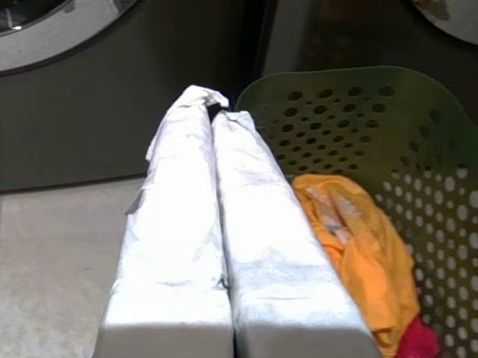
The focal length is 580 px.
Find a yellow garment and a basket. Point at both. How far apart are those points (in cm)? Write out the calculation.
Yellow garment: at (355, 231), depth ~ 72.2 cm
Basket: at (371, 125), depth ~ 75.8 cm
Difference across the image ~ 13.9 cm
Depth difference = 75.8 - 72.2 = 3.6 cm
Straight-line distance = sqrt(difference across the image**2 + depth difference**2) = sqrt(13.9**2 + 3.6**2) = 14.4 cm
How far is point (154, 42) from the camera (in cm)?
71.2
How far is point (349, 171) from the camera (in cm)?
83.1
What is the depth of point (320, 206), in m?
0.783
